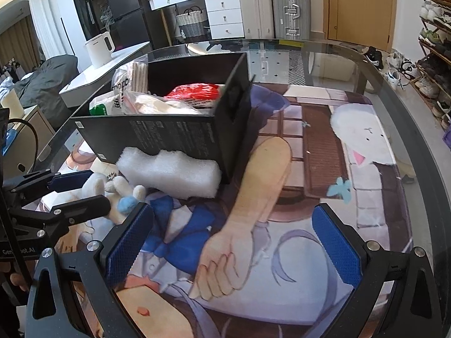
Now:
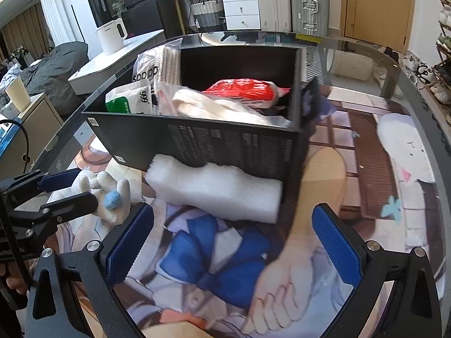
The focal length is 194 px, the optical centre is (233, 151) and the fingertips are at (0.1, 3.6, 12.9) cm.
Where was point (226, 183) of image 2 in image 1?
[172, 164]
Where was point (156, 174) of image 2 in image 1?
[124, 161]
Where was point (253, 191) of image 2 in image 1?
[194, 171]
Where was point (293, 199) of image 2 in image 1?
[238, 181]
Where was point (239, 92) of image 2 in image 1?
[190, 95]
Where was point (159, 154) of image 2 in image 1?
[128, 147]
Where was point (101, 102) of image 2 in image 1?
[86, 109]
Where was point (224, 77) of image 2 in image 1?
[181, 83]
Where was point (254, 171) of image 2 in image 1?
[194, 154]
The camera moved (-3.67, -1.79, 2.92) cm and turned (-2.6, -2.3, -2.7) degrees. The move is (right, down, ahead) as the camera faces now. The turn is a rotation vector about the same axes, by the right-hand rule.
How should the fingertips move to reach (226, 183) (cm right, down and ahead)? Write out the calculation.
Match in image 1: (172, 164)
Lens distortion: small
With the camera's turn undone = (172, 164) rotated by (2.6, 2.3, 2.7) degrees = (180, 152)
Shift in x = 180 - 226 = -46 px
Pixels from centre = 180 - 233 = -53 px
Depth = (focal length · move right - pixels from centre · move ahead) / shift = (194 · (-3.67) - (-53) · 2.92) / (-46) = (-711.98 - (-154.76)) / (-46) = -557.22 / (-46) = 12.1 cm
Right of the camera = (x - centre x) · depth / focal length = (226 - 233) · 12.1 / 194 = -0.4 cm
Down from the camera = (y - centre y) · depth / focal length = (183 - 151) · 12.1 / 194 = 2.0 cm
From the fingertips = (right, down, depth) - fingertips = (-0.4, 2.0, 12.1) - (0.1, 3.6, 12.9) = (-0.5, -1.6, -0.8) cm
If I closed now, would that point be between the fingertips? maybe
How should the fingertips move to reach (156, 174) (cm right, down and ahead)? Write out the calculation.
Match in image 1: (124, 161)
Lens distortion: large, but it mostly cancels out here
With the camera's turn undone = (124, 161) rotated by (2.6, 2.3, 2.7) degrees = (134, 147)
Shift in y = 147 - 174 = -27 px
Pixels from centre = 147 - 151 = -4 px
Depth = (focal length · move down - pixels from centre · move ahead) / shift = (194 · (-1.79) - (-4) · 2.92) / (-27) = (-347.26 - (-11.68)) / (-27) = -335.58 / (-27) = 12.4 cm
Right of the camera ≈ -5.2 cm
Down from the camera ≈ 1.5 cm
From the fingertips = (right, down, depth) - fingertips = (-5.2, 1.5, 12.4) - (0.1, 3.6, 12.9) = (-5.3, -2.1, -0.5) cm
If I closed now, would that point be between the fingertips? no
